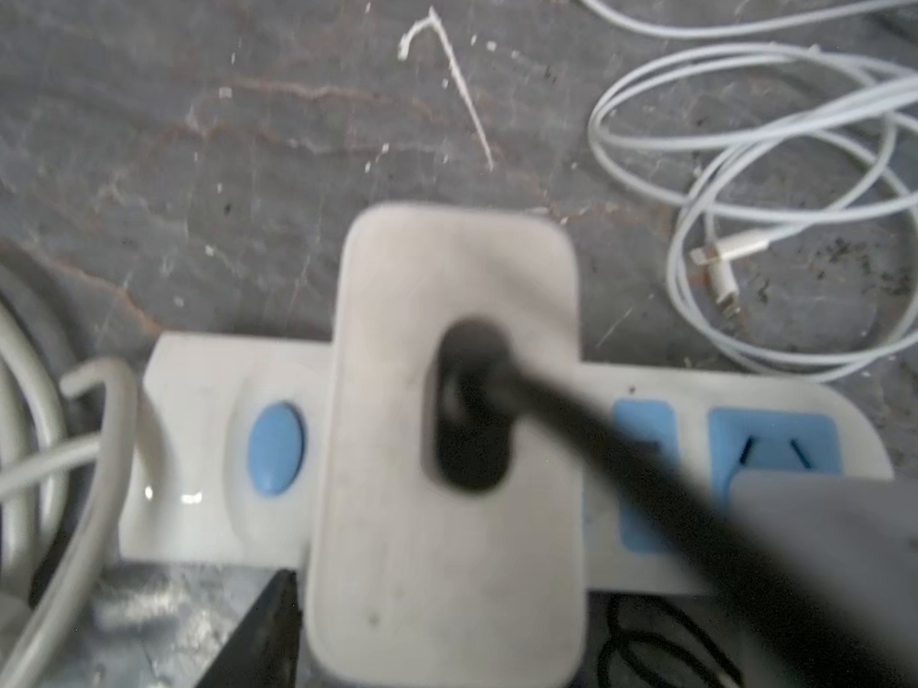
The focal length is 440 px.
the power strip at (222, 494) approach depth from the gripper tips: 1.5 centimeters
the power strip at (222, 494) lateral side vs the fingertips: left
